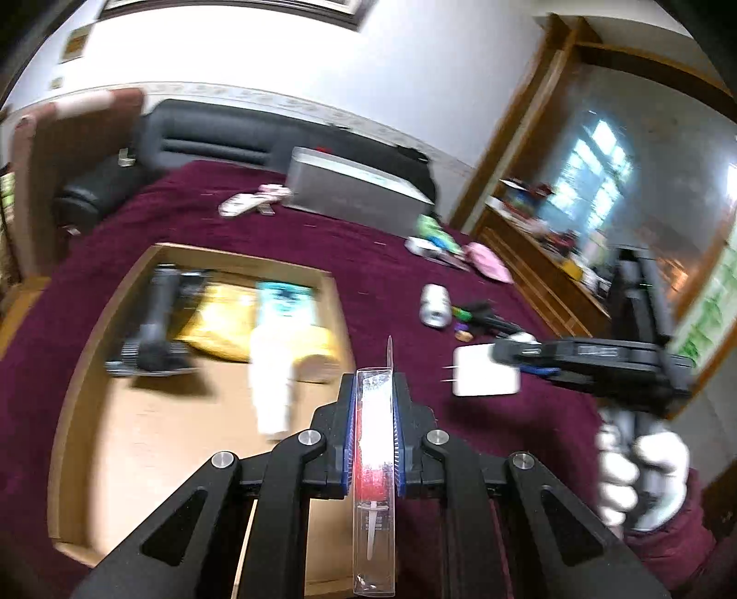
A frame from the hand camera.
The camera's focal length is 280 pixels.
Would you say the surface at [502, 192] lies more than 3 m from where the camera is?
No.
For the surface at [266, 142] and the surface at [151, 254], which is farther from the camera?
The surface at [266, 142].
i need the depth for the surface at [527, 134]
1.192 m.
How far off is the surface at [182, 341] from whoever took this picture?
0.190 m.
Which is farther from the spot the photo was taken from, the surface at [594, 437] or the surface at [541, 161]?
The surface at [541, 161].
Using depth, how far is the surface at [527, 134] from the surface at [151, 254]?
1.758 m.
